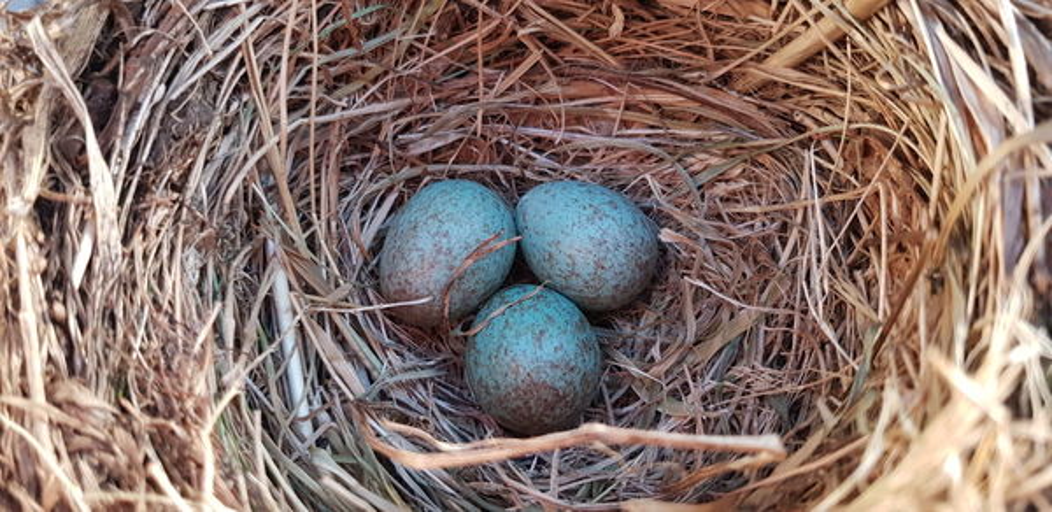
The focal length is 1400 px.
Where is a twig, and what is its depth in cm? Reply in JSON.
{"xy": [561, 442], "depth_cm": 19.3}
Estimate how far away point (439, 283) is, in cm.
24.3
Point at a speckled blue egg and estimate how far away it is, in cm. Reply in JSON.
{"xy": [533, 360], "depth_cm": 23.5}
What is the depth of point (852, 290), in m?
0.226
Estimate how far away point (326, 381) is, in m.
0.239
